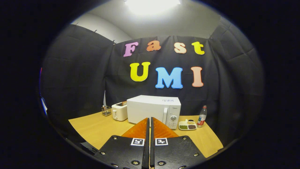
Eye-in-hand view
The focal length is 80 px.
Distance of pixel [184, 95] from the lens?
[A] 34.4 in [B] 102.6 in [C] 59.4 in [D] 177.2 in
[A]
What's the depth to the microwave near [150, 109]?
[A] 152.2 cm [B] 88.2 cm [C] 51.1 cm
[C]
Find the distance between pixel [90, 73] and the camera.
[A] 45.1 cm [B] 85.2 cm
[B]
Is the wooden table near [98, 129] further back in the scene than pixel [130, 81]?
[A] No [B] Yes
[A]
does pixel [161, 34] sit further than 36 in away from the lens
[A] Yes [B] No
[A]
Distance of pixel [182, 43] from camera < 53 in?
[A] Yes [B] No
[A]
